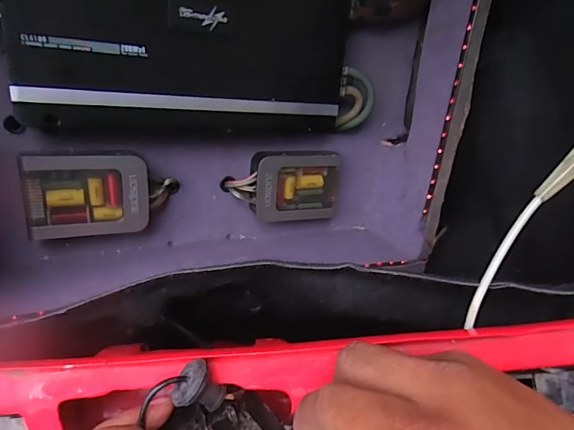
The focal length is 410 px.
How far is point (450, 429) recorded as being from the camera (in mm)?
172

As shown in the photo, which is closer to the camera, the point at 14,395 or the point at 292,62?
the point at 14,395

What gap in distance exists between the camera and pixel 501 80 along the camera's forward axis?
19.58 inches

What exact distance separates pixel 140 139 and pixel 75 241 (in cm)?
14.6

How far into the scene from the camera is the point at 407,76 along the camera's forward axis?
597 millimetres

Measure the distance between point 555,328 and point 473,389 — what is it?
12.0 cm

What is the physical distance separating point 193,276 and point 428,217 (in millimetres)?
366

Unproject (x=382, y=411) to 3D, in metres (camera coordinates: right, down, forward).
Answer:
(0.042, 0.087, 0.182)

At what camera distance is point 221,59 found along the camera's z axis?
0.451 metres

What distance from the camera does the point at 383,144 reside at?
610mm

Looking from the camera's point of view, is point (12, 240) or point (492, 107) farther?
point (492, 107)

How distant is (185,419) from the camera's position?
0.865 feet

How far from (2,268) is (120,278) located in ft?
0.396

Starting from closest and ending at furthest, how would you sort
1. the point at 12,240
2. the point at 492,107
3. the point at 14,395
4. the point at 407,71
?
the point at 14,395 < the point at 12,240 < the point at 492,107 < the point at 407,71

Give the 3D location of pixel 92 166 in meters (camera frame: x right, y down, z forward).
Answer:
(-0.208, -0.052, 0.446)

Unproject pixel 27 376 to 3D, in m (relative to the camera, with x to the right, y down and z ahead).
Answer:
(-0.156, 0.097, 0.249)

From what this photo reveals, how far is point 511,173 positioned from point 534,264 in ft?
0.345

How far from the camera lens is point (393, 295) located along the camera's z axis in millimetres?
295

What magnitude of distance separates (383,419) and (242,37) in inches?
15.65

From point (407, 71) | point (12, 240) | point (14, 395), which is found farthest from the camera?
point (407, 71)

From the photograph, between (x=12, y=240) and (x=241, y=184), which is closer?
(x=12, y=240)

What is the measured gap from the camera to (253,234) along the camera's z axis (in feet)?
1.931

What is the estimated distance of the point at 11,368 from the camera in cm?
24.8
